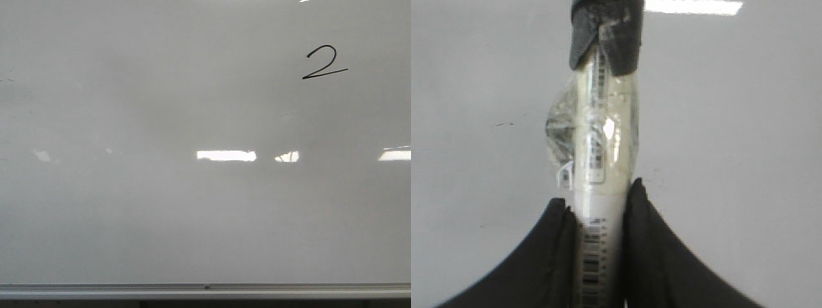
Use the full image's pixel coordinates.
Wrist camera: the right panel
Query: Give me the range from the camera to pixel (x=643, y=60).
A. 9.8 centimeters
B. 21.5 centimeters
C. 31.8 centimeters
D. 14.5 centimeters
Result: B.
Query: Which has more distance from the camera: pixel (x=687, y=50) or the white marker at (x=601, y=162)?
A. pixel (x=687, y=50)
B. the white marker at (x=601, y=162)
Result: A.
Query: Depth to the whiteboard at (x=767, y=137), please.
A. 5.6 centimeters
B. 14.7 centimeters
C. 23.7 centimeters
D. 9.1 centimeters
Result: C.
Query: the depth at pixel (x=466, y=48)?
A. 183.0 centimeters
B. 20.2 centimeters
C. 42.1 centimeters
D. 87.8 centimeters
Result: B.
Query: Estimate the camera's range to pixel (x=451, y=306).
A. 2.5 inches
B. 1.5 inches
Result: A.
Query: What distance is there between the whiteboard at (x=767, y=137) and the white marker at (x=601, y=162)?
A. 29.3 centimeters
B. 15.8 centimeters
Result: B.
